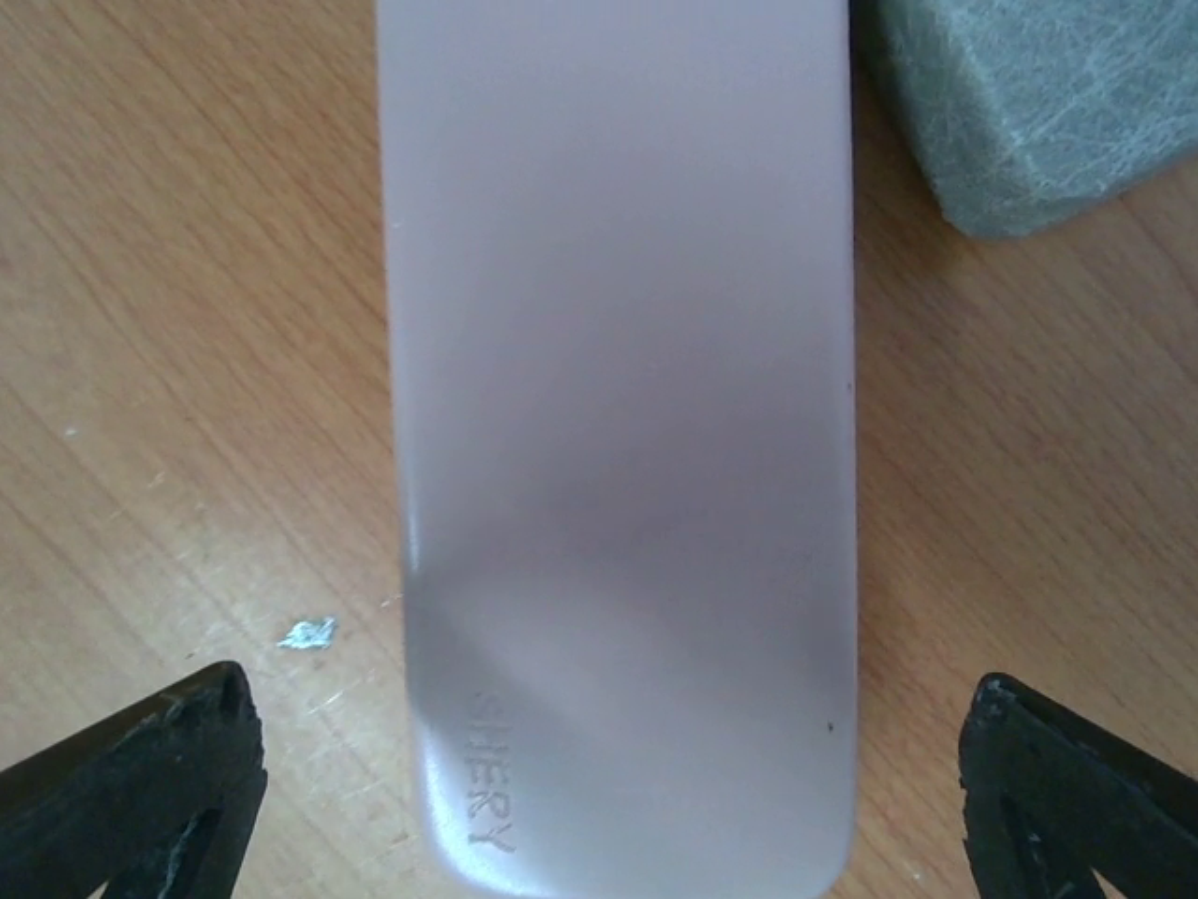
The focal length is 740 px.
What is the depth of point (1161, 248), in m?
0.12
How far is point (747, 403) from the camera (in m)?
0.09
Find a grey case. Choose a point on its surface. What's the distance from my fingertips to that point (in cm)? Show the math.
Where the fingertips would meet: at (609, 695), depth: about 9.6 cm
Grey case: at (618, 173), depth: about 9.4 cm
Forward = object depth - fingertip depth = 9.4 - 9.6 = -0.2 cm
Right of the fingertips: about 0.1 cm
Down from the fingertips: about -6.8 cm
Distance = sqrt(forward^2 + right^2 + down^2) = sqrt((-0.2)^2 + 0.1^2 + (-6.8)^2) = 6.8 cm
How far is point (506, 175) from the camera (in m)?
0.10
